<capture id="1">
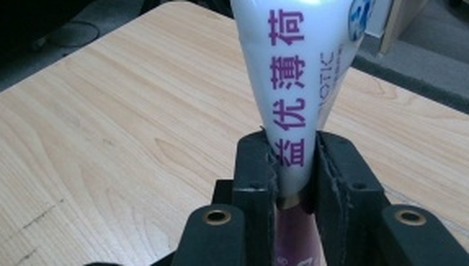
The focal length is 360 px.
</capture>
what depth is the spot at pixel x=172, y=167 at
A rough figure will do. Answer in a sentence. The image puts the spot at pixel x=172, y=167 at a depth of 274 mm.
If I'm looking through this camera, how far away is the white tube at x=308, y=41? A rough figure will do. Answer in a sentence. The white tube at x=308, y=41 has a depth from the camera of 73 mm.
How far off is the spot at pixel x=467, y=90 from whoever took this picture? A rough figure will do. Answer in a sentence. The range from the camera to the spot at pixel x=467, y=90 is 1189 mm.
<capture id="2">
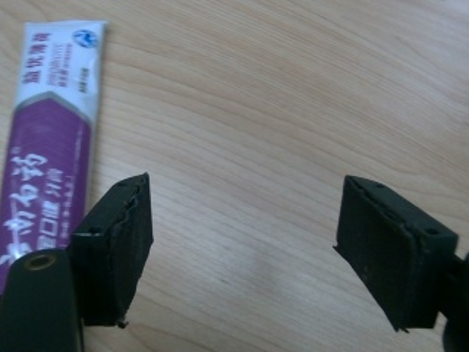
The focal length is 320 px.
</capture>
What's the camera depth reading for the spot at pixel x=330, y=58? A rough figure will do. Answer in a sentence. The camera is separated from the spot at pixel x=330, y=58 by 205 mm.
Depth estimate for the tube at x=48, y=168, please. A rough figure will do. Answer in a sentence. From where the picture was taken, the tube at x=48, y=168 is about 131 mm away.
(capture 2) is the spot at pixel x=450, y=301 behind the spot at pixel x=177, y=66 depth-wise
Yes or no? No
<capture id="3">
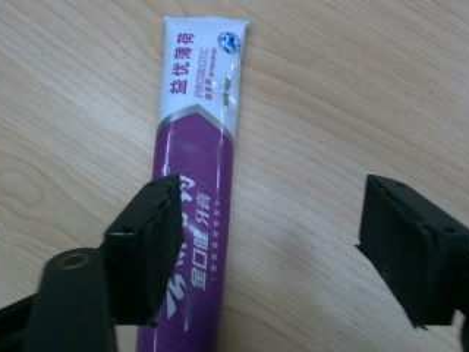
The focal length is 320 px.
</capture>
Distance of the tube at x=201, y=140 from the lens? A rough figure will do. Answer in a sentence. The distance between the lens and the tube at x=201, y=140 is 140 mm.
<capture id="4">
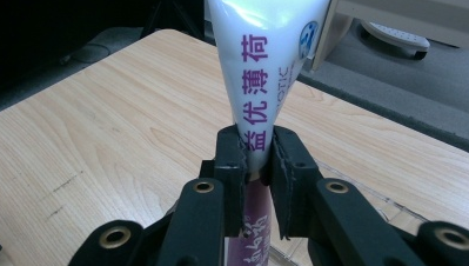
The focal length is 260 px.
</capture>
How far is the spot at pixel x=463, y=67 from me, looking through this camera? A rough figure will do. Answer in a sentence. Measured from the camera, the spot at pixel x=463, y=67 is 1468 mm away.
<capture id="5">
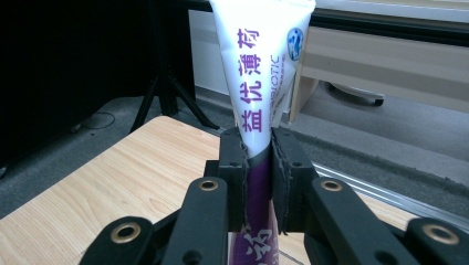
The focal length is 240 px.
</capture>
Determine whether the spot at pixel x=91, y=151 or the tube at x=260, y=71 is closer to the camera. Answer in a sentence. Measured from the camera, the closer of the spot at pixel x=91, y=151 and the tube at x=260, y=71 is the tube at x=260, y=71.
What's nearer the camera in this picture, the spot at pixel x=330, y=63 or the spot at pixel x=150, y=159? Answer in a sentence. The spot at pixel x=330, y=63 and the spot at pixel x=150, y=159 differ in depth, and the closer of them is the spot at pixel x=150, y=159.
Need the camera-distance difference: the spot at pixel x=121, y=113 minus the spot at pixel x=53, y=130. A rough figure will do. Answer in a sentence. Relative to the spot at pixel x=53, y=130, the spot at pixel x=121, y=113 is further back by 346 mm.
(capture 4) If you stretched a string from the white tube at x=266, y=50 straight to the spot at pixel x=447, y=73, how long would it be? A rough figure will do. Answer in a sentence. In the real scene, the white tube at x=266, y=50 and the spot at pixel x=447, y=73 are separated by 1825 mm, point to point.
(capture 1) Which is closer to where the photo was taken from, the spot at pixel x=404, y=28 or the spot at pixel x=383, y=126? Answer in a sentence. Between the spot at pixel x=404, y=28 and the spot at pixel x=383, y=126, the lens is nearest to the spot at pixel x=383, y=126.
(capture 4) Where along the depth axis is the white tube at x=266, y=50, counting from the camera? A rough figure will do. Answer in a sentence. The white tube at x=266, y=50 lies at roughly 71 mm from the camera.
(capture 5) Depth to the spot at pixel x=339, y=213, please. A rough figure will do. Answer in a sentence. The spot at pixel x=339, y=213 appears at a camera distance of 58 mm.
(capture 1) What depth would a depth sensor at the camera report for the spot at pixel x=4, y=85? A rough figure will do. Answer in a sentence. From the lens, the spot at pixel x=4, y=85 is about 1338 mm away.
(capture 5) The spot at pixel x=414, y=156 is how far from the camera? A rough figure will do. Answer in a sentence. The distance from the camera to the spot at pixel x=414, y=156 is 1290 mm.
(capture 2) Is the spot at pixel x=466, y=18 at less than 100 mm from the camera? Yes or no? No
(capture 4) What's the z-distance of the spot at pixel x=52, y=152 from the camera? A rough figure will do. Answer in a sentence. The estimated depth of the spot at pixel x=52, y=152 from the camera is 262 mm.
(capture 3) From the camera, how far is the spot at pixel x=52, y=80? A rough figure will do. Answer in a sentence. The image puts the spot at pixel x=52, y=80 at a depth of 169 mm.
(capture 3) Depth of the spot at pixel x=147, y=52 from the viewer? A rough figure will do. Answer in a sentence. The estimated depth of the spot at pixel x=147, y=52 from the camera is 174 mm.
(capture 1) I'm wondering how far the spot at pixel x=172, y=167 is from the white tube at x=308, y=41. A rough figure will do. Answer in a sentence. The actual distance between the white tube at x=308, y=41 and the spot at pixel x=172, y=167 is close to 215 mm.
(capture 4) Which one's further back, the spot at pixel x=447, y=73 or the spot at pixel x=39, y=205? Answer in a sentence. Out of the spot at pixel x=447, y=73 and the spot at pixel x=39, y=205, the one further from the camera is the spot at pixel x=447, y=73.
